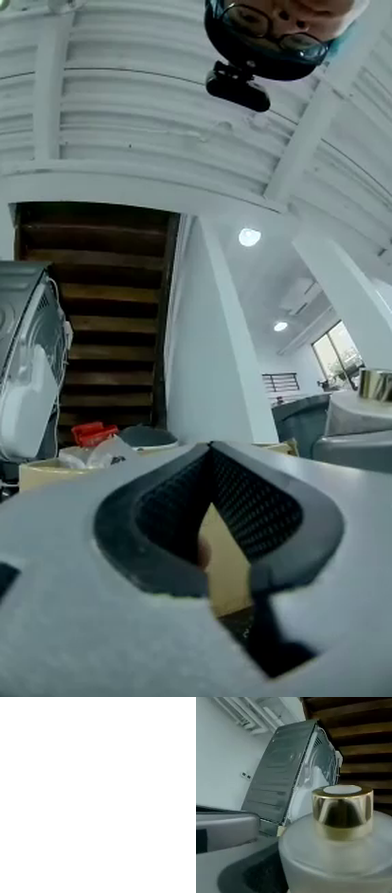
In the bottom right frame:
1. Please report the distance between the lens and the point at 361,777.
Looks like 188.7 cm.
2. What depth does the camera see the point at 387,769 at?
150.2 cm from the camera.
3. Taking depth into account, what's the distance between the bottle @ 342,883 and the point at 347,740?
I get 188.0 cm.
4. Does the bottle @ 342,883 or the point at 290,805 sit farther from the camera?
The point at 290,805 is further.
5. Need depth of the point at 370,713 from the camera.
127.0 cm or so.
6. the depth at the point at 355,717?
It's roughly 141.5 cm from the lens.
